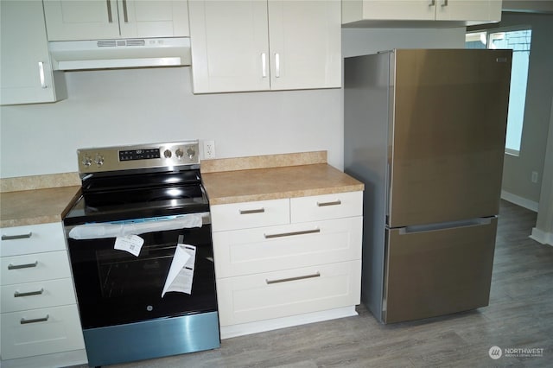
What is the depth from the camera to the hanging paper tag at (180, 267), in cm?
219.5
